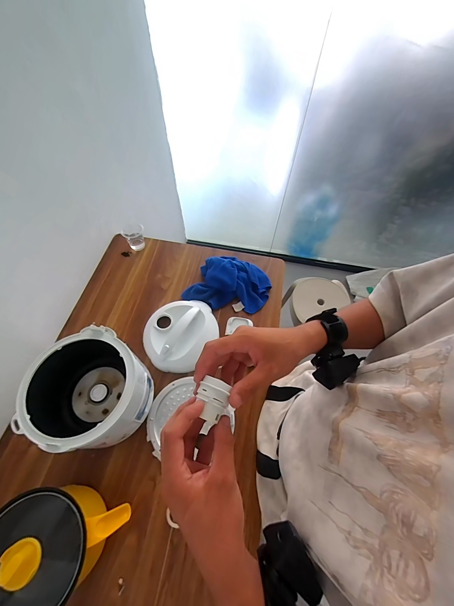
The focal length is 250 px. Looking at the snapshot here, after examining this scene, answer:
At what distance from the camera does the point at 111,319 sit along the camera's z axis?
2.351 feet

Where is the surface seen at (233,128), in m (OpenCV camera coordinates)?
(0.033, -0.824, 1.175)

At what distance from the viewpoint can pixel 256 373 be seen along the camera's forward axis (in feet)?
0.897

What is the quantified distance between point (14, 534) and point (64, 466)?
172 millimetres

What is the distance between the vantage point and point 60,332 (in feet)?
2.284

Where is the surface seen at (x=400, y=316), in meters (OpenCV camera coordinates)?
(0.245, 0.019, 0.349)

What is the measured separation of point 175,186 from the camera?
4.903 feet

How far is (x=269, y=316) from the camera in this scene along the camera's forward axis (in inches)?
29.06

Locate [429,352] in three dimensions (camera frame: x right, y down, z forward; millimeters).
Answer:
(188, 46, 231)

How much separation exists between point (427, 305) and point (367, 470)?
199 mm

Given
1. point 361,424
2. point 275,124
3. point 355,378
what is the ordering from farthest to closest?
point 275,124
point 355,378
point 361,424

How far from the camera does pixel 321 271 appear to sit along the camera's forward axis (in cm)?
177.1

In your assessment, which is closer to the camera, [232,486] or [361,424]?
[232,486]

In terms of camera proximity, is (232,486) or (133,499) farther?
(133,499)

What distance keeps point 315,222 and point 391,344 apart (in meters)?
1.291

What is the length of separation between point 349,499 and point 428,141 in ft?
4.477

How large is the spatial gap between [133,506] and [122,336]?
0.385 metres

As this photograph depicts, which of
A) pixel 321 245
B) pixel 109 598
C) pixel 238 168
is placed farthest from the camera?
pixel 321 245

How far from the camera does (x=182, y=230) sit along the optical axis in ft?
5.583

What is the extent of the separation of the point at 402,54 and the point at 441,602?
1.257 meters

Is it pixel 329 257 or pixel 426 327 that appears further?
pixel 329 257

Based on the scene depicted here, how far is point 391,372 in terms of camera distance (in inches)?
10.69

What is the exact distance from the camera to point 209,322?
2.280 feet
